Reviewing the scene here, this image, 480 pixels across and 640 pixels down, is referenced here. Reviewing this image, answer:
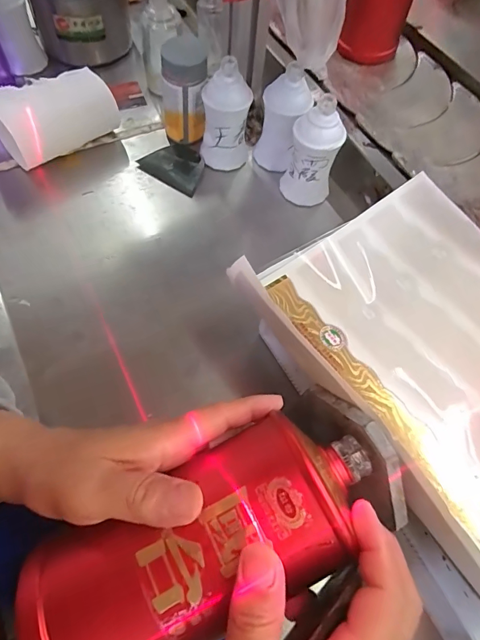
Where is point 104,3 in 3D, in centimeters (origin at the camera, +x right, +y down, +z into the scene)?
(-17.7, -41.4, 50.8)

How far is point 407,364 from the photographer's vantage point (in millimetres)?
346

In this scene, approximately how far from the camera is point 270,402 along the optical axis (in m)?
0.253

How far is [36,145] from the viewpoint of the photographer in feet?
1.437

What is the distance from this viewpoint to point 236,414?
245mm

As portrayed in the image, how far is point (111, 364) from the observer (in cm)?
37.7

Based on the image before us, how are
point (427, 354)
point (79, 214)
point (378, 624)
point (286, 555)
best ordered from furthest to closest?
point (79, 214)
point (427, 354)
point (286, 555)
point (378, 624)

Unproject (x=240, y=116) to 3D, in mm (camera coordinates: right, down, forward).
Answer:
(1, -227, 440)

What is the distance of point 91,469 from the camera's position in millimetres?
202

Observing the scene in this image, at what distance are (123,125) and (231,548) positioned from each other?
51.2cm

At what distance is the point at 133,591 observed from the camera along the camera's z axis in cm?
19.5

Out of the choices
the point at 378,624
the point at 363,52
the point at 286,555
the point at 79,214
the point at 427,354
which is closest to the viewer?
the point at 378,624

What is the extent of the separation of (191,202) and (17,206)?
0.198m

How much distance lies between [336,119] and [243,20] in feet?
0.534

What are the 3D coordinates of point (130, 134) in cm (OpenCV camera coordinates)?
(-14.4, -24.6, 51.9)

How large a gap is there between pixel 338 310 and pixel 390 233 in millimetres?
100

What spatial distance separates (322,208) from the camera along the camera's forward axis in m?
0.492

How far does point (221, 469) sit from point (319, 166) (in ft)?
1.136

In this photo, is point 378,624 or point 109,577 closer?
point 378,624

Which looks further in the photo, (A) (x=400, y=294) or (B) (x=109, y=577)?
(A) (x=400, y=294)

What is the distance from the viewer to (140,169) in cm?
49.2

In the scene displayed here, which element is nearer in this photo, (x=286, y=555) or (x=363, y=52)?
(x=286, y=555)

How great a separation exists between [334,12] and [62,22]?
0.394 metres
